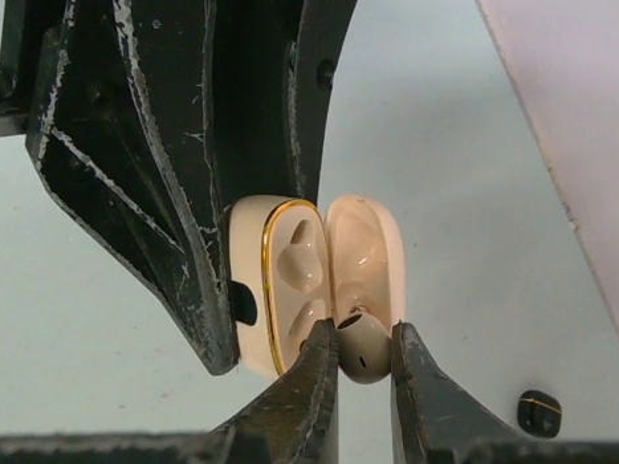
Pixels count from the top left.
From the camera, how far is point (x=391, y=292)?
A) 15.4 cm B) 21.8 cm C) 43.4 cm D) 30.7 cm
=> A
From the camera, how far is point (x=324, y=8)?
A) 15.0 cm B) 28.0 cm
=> A
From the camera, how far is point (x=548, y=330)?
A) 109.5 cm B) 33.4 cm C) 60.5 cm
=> C
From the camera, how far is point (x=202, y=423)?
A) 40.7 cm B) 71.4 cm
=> A
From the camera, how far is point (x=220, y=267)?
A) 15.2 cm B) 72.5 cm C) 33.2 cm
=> A
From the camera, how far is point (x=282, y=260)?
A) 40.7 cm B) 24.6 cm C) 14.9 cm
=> C
